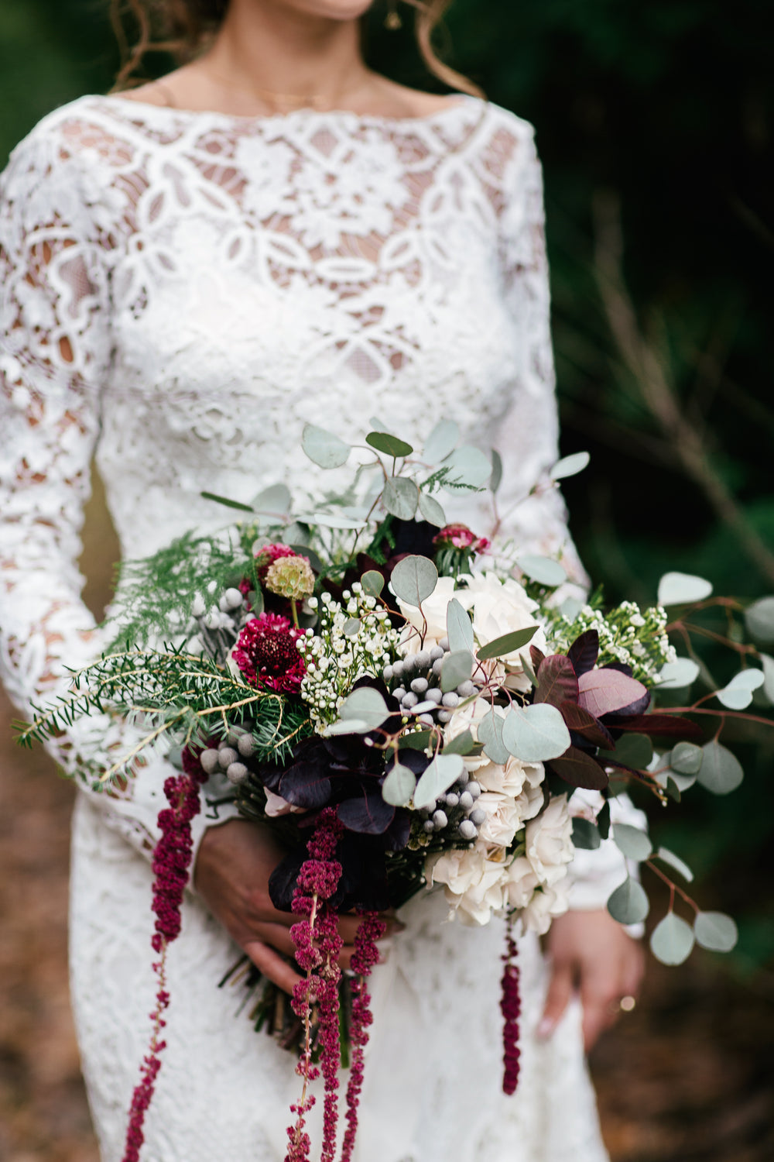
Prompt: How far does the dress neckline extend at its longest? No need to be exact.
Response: Approximately 329 millimeters

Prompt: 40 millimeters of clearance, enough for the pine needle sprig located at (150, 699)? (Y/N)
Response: N

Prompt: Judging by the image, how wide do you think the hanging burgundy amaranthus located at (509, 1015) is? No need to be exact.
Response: Approximately 12 millimeters

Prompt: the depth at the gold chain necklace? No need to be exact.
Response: Approximately 1339 millimeters

